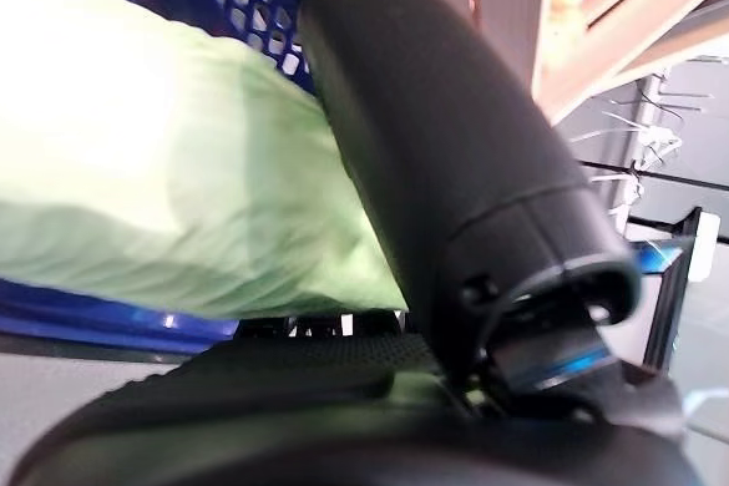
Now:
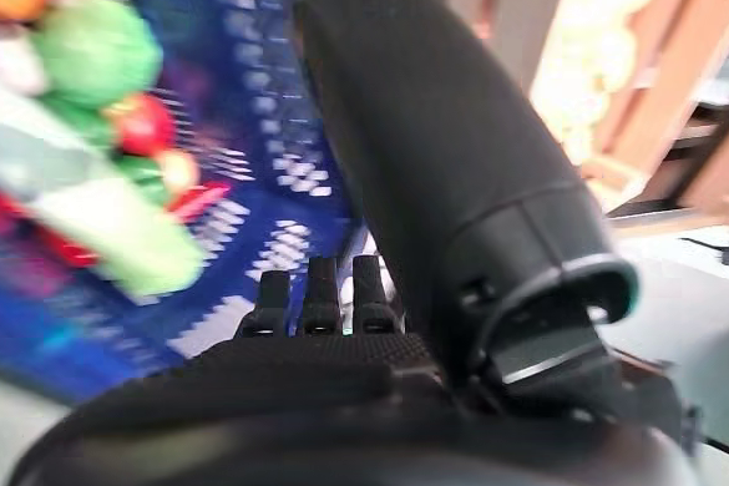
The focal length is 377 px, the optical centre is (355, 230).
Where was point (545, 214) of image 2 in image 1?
on the gripper
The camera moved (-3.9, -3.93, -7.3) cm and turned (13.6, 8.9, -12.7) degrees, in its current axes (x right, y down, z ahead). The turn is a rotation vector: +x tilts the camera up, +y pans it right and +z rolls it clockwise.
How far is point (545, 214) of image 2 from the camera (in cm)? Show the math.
Same point in image 1: it moves with the camera, so can't triangulate
Depth ≈ 5.4 cm
